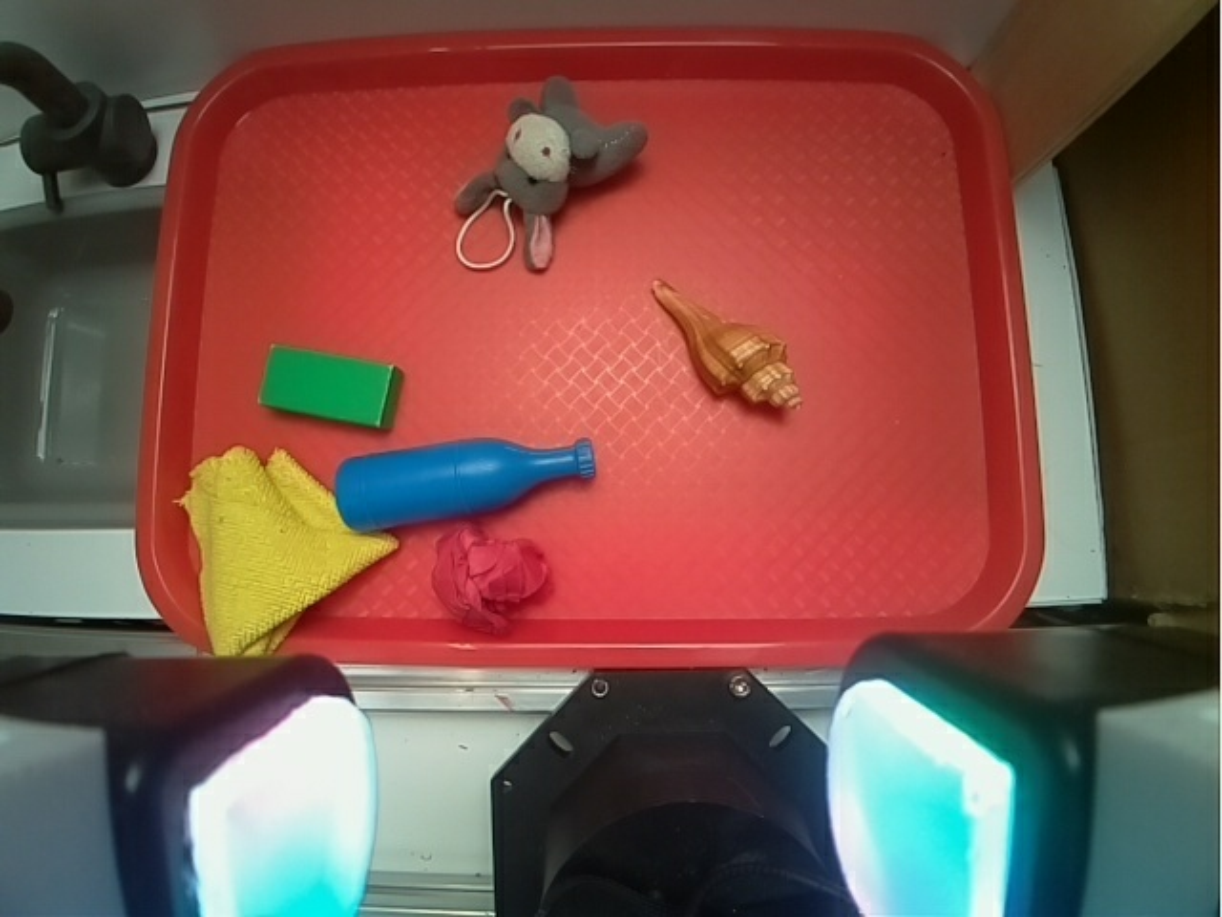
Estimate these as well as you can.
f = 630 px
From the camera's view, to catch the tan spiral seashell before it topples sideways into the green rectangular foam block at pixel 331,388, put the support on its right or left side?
left
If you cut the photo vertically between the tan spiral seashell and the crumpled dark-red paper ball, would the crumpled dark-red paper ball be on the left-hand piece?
yes
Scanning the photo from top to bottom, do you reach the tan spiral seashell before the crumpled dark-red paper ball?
yes
